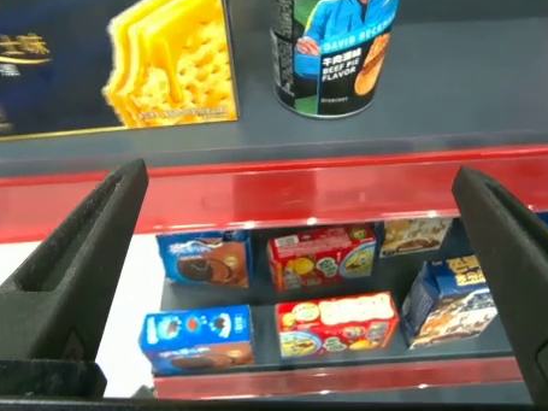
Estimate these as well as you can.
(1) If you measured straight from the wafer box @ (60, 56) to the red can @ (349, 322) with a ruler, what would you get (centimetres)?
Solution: 45.0 centimeters
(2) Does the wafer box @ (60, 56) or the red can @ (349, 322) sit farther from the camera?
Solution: the red can
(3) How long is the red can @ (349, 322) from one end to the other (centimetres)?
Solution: 15.9 centimeters
